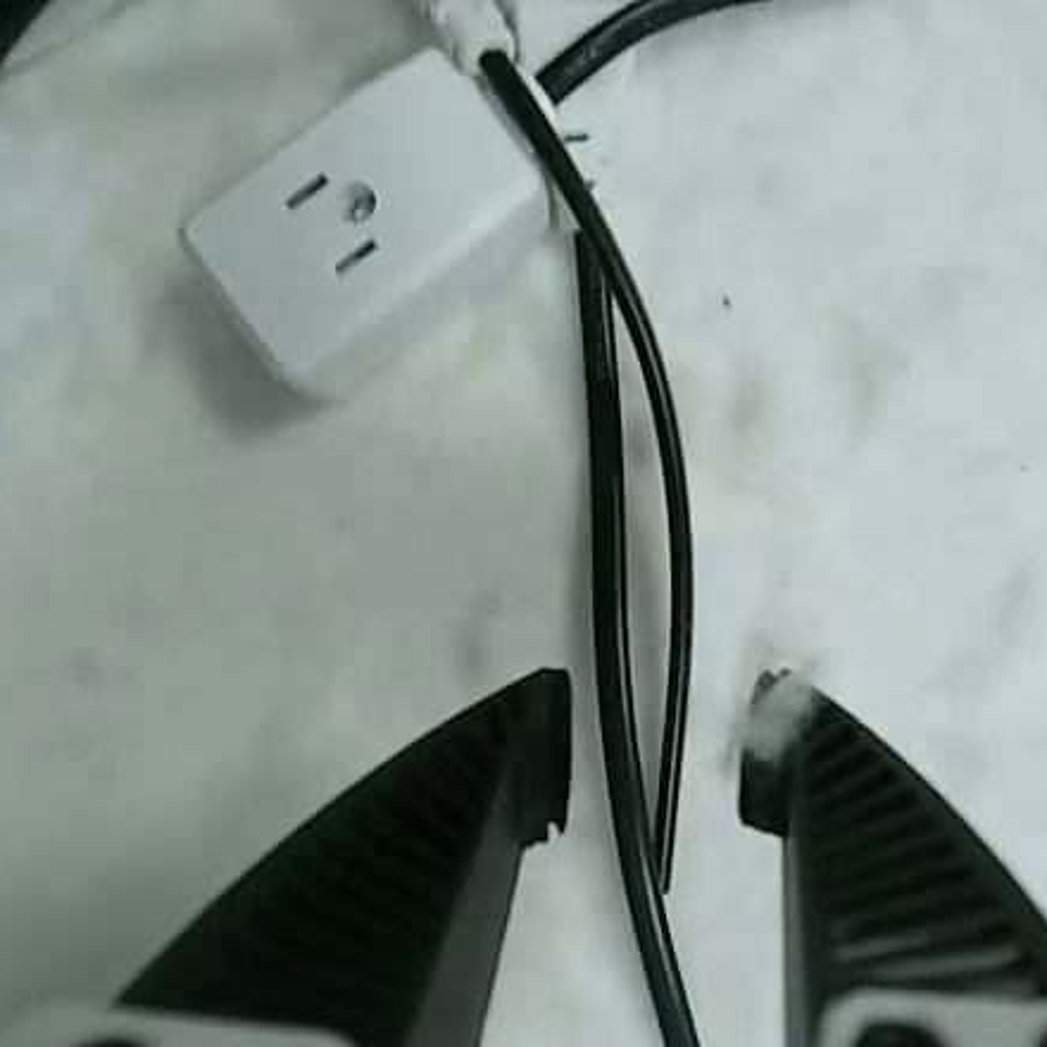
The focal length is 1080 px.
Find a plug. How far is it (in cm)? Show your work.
Pixel: (408, 201)
Edge pixels: (241, 328), (506, 126)
Apparent size = sqrt((506 - 241)^2 + (328 - 126)^2) = 333 px
Physical size: about 4.8 cm
Depth = focal length * physical size / apparent size = 1080 * 4.8 / 333 = 15.6 cm
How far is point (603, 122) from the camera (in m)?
0.177
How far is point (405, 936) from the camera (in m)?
0.091
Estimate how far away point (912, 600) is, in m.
0.168
